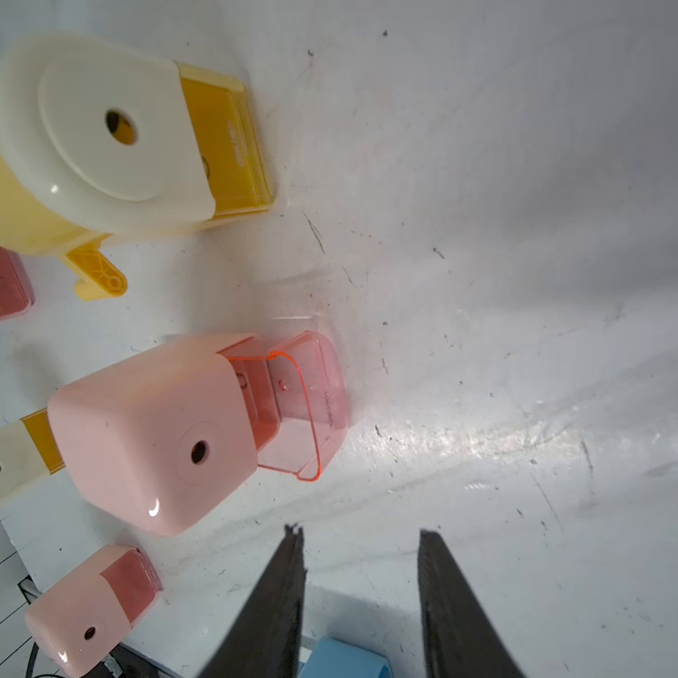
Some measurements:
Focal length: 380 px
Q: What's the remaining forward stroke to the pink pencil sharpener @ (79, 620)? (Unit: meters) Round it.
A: It's 0.12 meters.
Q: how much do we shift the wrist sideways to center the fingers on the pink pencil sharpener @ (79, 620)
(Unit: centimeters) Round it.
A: From here, 23 centimeters left.
